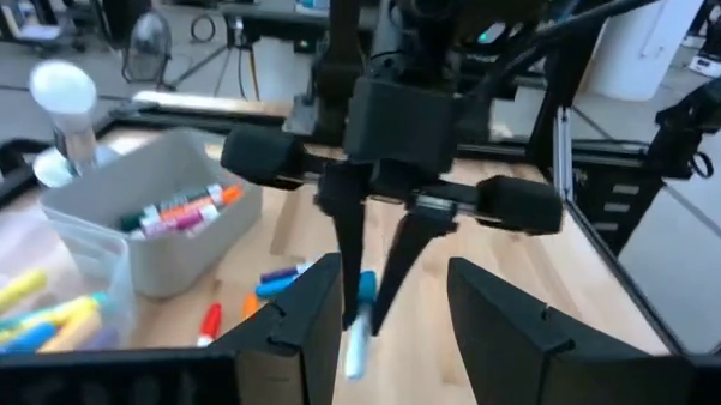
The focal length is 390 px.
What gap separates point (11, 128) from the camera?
2.31 metres

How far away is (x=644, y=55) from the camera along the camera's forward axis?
3139 millimetres

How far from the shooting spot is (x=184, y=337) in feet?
1.10

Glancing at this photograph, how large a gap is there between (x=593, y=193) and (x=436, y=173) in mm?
647

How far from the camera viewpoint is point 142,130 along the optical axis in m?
0.64

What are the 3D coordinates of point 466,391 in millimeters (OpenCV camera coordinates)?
(87, 155, 315)

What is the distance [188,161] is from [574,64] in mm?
572

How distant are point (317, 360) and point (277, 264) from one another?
0.36 metres

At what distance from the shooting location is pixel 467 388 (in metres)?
0.32

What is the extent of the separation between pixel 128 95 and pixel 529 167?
2958 millimetres

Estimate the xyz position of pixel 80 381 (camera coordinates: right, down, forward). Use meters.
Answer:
(-0.026, 0.017, 0.036)

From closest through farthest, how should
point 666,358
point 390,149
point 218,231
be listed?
point 666,358 < point 390,149 < point 218,231

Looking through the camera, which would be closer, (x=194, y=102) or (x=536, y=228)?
(x=536, y=228)

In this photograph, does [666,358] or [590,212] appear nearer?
[666,358]

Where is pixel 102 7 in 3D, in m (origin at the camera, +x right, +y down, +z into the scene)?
(-2.196, -1.659, 3.302)

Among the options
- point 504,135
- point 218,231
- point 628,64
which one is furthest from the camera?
point 628,64

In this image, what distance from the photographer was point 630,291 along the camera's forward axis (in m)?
0.43

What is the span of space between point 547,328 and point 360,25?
54.8 centimetres

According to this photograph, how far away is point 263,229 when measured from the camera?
0.47 meters

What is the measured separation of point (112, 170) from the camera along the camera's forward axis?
1.364ft

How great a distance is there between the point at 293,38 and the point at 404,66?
77.8 cm

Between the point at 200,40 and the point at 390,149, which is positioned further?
the point at 200,40

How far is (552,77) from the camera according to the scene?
1.980 ft
